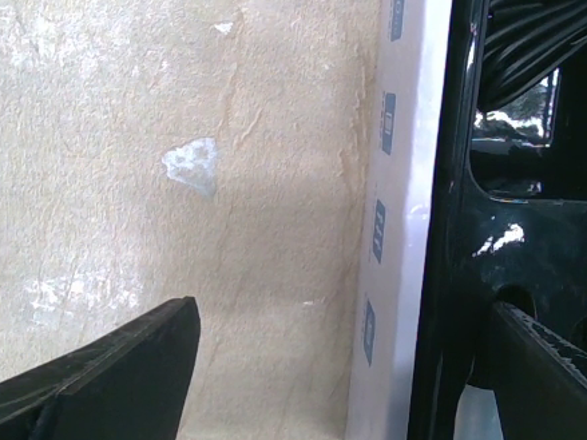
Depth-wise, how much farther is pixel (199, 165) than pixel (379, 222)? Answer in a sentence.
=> The depth of pixel (199, 165) minus the depth of pixel (379, 222) comes out to 1.4 in.
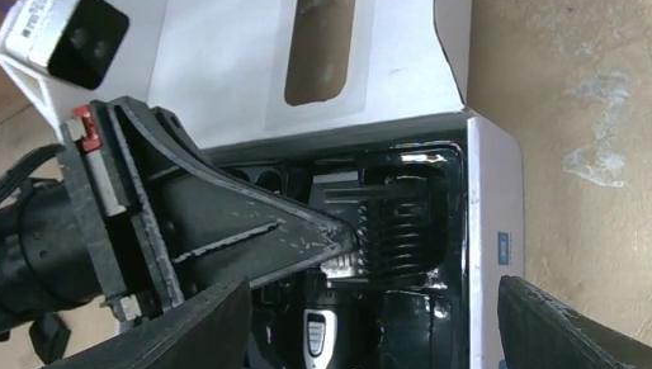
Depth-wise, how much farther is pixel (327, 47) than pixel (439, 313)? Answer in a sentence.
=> The depth of pixel (327, 47) minus the depth of pixel (439, 313) comes out to 2.6 in.
